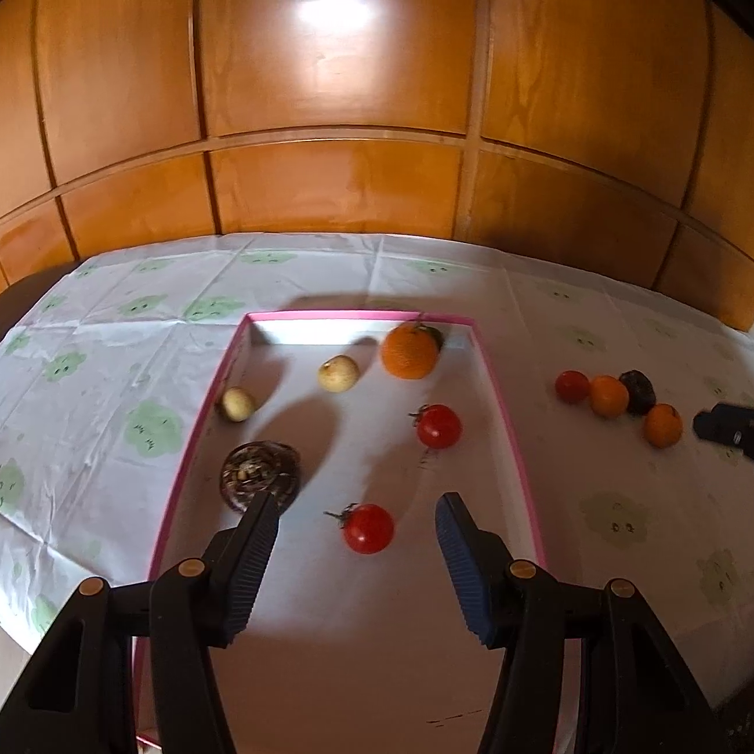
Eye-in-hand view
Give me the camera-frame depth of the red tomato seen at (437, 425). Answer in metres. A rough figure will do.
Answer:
0.21
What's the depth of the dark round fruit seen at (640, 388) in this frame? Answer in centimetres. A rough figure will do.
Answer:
25
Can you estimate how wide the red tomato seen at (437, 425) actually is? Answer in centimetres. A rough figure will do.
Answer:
3
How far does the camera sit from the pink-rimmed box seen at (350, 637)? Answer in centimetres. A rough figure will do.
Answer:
15
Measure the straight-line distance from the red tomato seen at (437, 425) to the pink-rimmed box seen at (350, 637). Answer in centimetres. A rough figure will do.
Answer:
13
